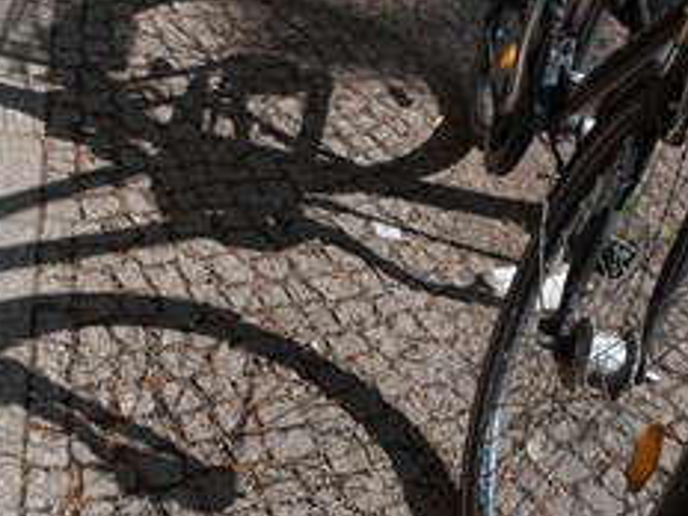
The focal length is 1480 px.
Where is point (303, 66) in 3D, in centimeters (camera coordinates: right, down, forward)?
(-13, -62, 478)

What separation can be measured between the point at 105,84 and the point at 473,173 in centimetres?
114

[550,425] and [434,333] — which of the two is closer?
[550,425]

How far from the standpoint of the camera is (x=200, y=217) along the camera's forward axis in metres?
3.92

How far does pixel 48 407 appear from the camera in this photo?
10.4 feet

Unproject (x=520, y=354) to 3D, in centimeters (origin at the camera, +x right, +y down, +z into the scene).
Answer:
(37, 20, 321)

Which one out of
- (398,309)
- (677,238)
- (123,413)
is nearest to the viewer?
(677,238)

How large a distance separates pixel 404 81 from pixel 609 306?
6.72ft

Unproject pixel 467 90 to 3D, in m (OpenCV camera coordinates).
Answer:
(0.40, -0.55, 4.85)

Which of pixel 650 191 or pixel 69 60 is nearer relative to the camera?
pixel 650 191

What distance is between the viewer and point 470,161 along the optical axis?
15.0ft

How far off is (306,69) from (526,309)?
1.84m

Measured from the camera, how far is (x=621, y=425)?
125 inches

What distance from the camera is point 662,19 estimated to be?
117 inches

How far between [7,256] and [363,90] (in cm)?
156

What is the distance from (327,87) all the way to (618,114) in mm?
1880

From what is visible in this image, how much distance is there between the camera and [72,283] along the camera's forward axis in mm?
3562

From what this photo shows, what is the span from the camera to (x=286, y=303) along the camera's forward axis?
3.70 meters

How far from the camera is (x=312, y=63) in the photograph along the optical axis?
481 cm

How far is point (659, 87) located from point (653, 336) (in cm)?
46

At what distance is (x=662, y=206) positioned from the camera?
2.79 m

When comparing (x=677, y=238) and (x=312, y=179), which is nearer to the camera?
(x=677, y=238)

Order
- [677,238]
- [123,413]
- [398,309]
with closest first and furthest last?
[677,238] < [123,413] < [398,309]
